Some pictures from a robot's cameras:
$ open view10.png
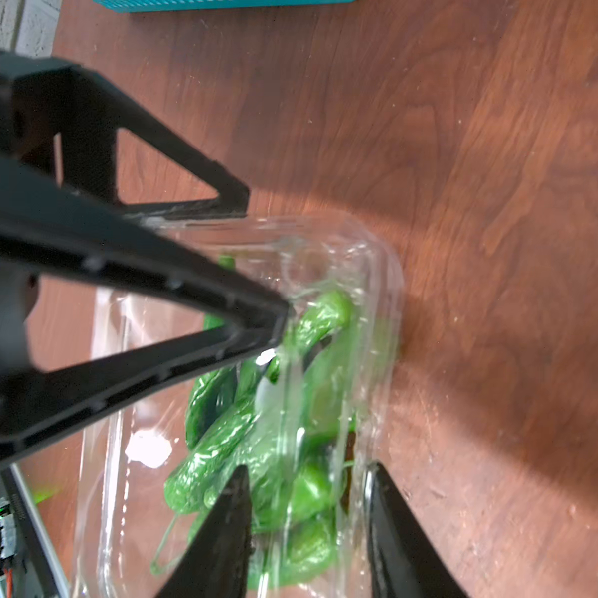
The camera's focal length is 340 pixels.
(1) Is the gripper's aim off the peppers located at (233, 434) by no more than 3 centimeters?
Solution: No.
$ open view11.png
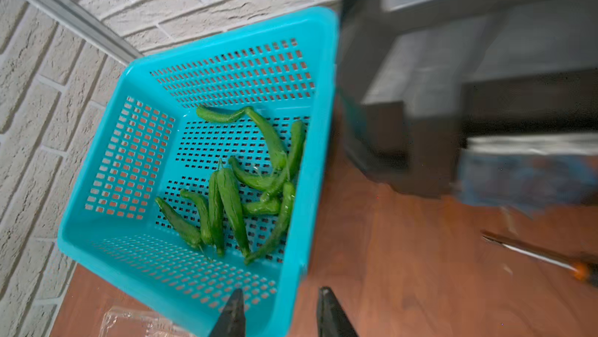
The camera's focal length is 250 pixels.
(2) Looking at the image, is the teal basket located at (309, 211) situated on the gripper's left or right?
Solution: Should be right.
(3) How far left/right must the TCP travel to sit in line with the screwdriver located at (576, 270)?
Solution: It's 19.4 centimeters right.
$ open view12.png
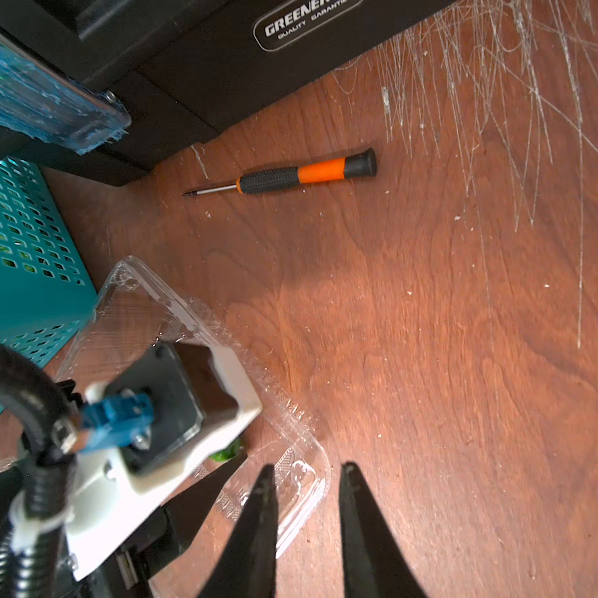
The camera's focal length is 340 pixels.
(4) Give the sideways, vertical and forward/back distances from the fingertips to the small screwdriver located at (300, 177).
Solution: The small screwdriver located at (300, 177) is 1.3 centimeters left, 5.6 centimeters up and 16.0 centimeters forward.
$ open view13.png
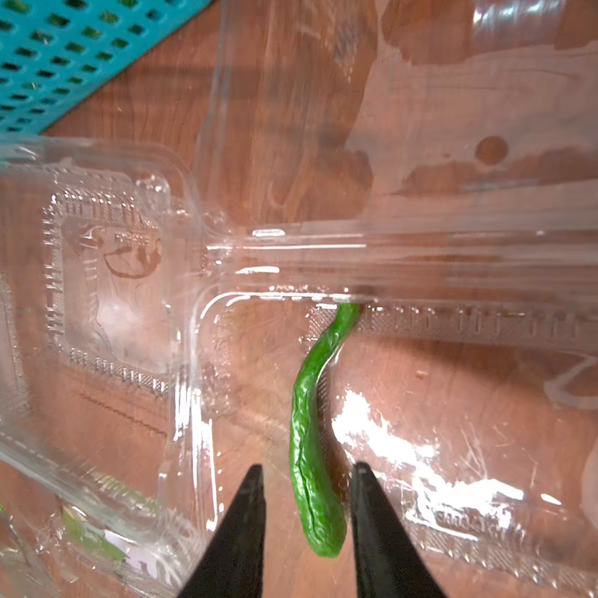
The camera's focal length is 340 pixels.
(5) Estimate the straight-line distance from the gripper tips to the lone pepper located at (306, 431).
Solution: Around 4.9 centimeters to the lone pepper located at (306, 431).
